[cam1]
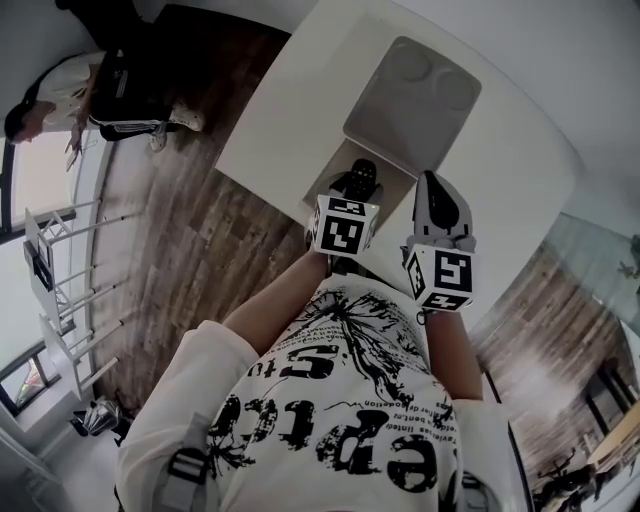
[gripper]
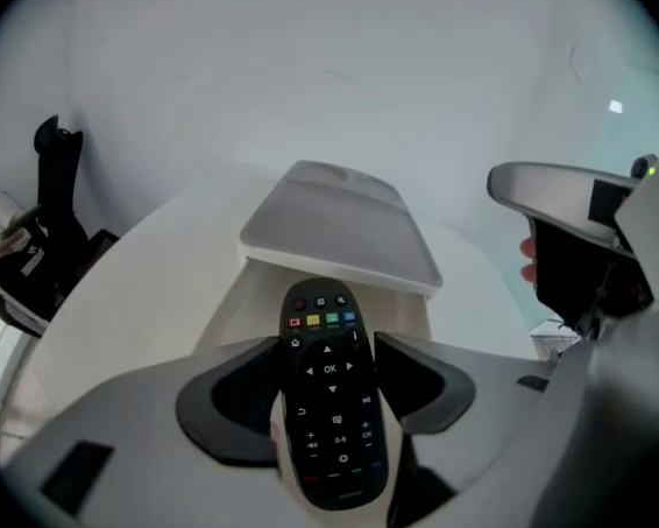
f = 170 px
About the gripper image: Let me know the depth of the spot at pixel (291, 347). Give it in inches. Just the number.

3.8

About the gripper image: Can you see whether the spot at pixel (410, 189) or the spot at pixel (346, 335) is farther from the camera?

spot at pixel (410, 189)

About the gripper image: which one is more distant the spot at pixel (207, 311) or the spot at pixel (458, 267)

spot at pixel (458, 267)

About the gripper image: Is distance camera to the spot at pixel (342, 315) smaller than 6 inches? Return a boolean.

true

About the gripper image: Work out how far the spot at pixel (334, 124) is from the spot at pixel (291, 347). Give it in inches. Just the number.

17.7

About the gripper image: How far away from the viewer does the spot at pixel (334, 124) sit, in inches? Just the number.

13.4

